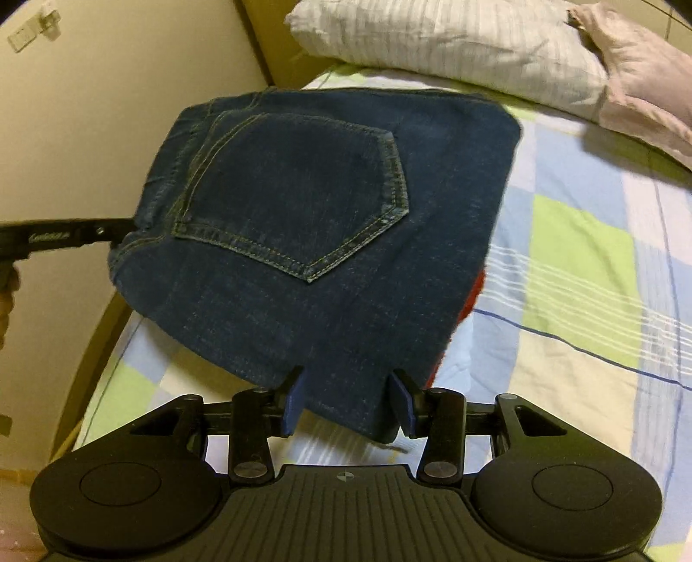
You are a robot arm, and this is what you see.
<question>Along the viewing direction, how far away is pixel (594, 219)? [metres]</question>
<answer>approximately 0.290 metres</answer>
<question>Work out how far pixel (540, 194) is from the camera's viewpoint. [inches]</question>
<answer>approximately 12.4 inches</answer>
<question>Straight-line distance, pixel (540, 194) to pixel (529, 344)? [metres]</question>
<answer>approximately 0.189 metres</answer>
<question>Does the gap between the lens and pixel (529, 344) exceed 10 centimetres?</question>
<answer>yes</answer>
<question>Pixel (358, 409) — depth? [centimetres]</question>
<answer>approximately 14.5 centimetres</answer>
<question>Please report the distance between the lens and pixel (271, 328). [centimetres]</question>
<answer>approximately 15.4 centimetres</answer>
